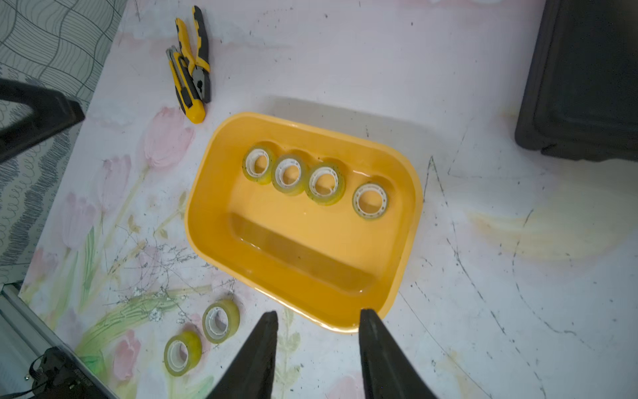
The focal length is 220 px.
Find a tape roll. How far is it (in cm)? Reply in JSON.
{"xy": [182, 351], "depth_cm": 31.2}
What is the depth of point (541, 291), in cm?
20.8
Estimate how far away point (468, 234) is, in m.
0.232
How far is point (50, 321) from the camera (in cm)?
40.4
